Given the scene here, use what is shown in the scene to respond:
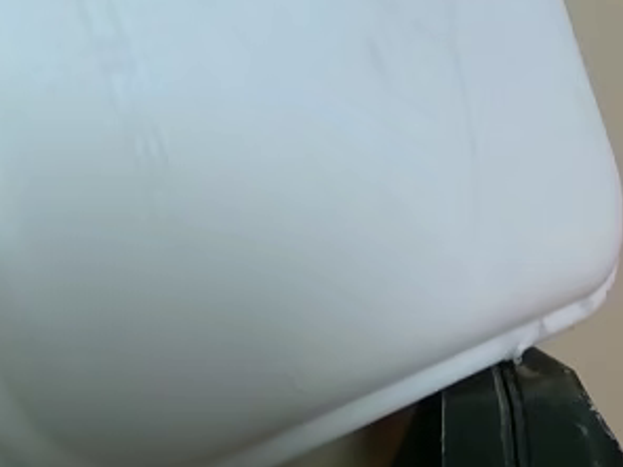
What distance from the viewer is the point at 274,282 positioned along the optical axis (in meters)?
0.088

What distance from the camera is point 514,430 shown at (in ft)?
0.303

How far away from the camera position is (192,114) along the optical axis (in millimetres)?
87

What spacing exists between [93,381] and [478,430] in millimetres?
42

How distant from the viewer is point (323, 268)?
90 mm

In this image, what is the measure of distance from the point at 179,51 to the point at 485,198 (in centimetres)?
3.9

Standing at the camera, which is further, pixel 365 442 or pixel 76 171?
pixel 365 442

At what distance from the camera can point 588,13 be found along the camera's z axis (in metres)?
0.166

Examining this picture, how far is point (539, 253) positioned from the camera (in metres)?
0.105

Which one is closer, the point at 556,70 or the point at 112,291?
the point at 112,291

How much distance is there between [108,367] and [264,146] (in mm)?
28

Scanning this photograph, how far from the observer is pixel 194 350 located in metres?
0.084

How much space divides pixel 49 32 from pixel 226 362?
0.035 m

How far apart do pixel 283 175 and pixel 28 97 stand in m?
0.025

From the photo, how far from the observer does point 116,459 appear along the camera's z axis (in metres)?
0.083

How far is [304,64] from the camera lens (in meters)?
0.094

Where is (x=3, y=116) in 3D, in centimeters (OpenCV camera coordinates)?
(-2.8, -1.0, 8.1)

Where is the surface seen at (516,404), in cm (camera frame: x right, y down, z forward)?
(2.5, 2.0, 9.6)

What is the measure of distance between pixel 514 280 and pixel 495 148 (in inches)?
0.67

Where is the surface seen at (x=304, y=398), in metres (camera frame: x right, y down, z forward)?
(-0.001, 0.018, 0.089)
